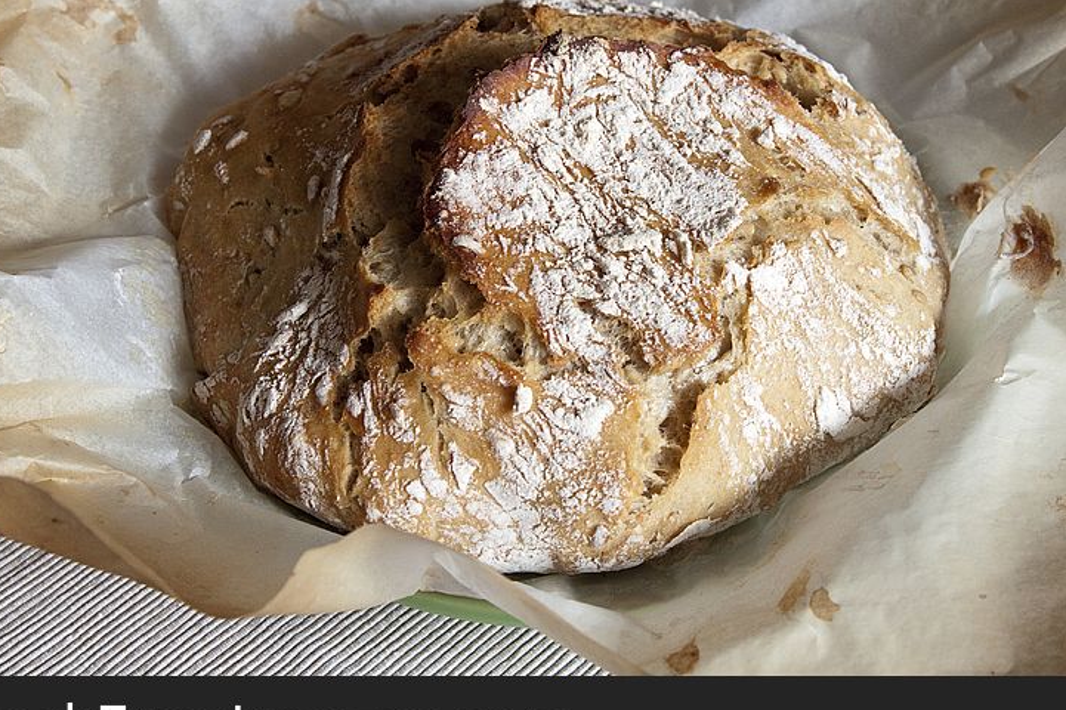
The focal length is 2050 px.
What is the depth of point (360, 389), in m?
0.598
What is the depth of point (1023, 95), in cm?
72.9
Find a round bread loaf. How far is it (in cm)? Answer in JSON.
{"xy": [553, 281], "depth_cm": 59.2}
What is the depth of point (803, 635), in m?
0.564
